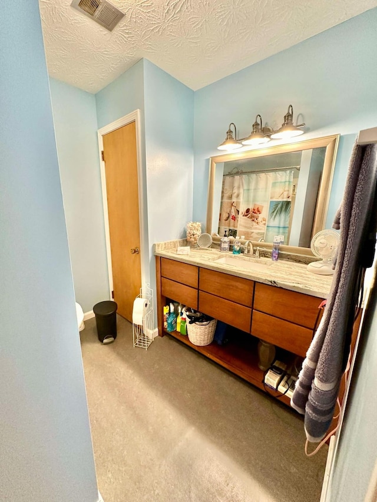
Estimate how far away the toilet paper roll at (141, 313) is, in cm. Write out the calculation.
Opposite edges: (142, 298), (135, 325)
Real size ≈ 26.5 cm
Size in pixels = √((142 - 135)² + (325 - 298)²) = 28 px
Focal length ≈ 190 px
Distance from the camera = focal length · real size / size in pixels = 190 · 26.5 / 28 = 179.8 cm
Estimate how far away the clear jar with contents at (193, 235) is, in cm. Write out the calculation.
Opposite edges: (193, 221), (193, 246)
Real size ≈ 26.3 cm
Size in pixels = 246 - 221 = 25 px
Distance from the camera = focal length · real size / size in pixels = 190 · 26.3 / 25 = 199.9 cm
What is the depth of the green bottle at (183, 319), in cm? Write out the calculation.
Opposite edges: (183, 307), (183, 335)
Real size ≈ 27.8 cm
Size in pixels = 335 - 307 = 28 px
Distance from the camera = focal length · real size / size in pixels = 190 · 27.8 / 28 = 188.6 cm
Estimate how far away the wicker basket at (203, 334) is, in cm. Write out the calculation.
Opposite edges: (186, 324), (216, 324)
Real size ≈ 27.5 cm
Size in pixels = 216 - 186 = 30 px
Distance from the camera = focal length · real size / size in pixels = 190 · 27.5 / 30 = 174.2 cm
